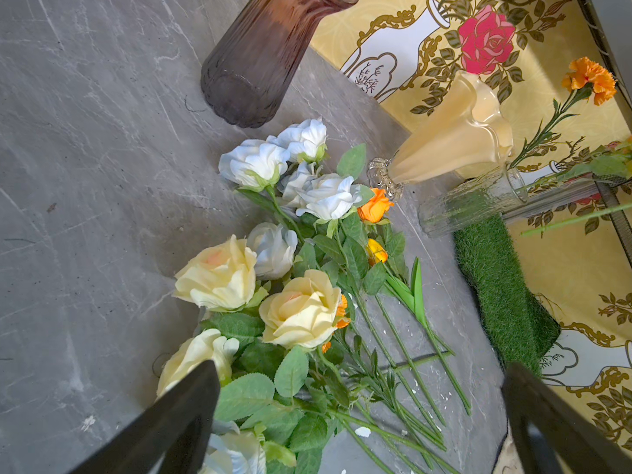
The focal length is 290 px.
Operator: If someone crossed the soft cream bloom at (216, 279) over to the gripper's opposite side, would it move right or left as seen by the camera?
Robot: right
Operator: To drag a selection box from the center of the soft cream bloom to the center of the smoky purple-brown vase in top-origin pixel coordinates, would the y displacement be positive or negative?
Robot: negative
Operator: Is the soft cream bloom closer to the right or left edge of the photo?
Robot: left
